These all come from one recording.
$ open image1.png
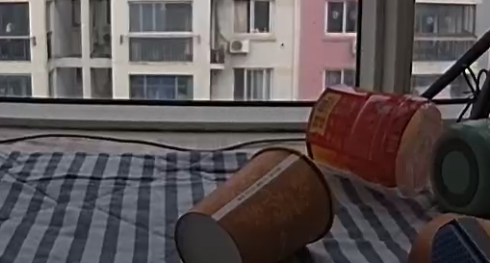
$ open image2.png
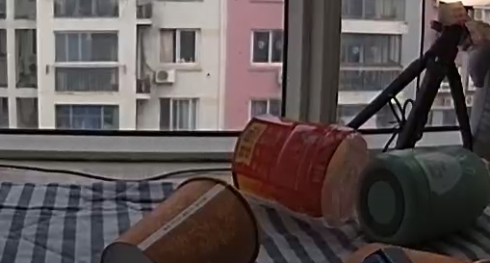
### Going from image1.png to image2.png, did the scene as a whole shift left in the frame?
Yes.

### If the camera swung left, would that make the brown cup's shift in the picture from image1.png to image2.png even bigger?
No.

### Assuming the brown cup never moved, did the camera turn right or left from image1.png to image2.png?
Right.

